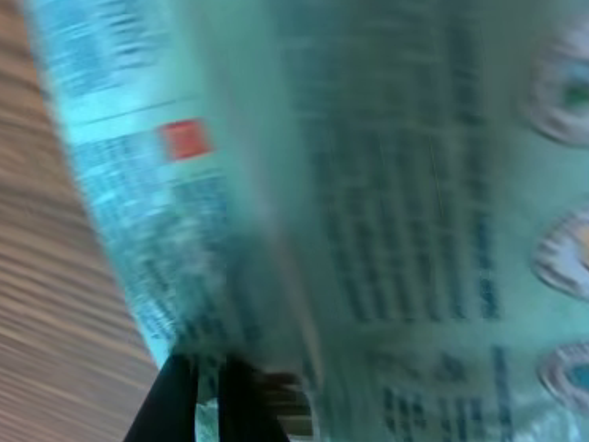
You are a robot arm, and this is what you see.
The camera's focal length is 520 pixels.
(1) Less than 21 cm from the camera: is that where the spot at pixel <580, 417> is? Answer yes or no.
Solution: Yes
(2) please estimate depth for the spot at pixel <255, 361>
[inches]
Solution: 3.8 in
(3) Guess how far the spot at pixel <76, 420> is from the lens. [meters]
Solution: 0.127 m
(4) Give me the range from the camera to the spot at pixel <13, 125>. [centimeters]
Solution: 9.0 cm
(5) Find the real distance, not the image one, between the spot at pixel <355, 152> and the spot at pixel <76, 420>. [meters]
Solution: 0.101 m
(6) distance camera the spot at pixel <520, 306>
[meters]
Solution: 0.088 m
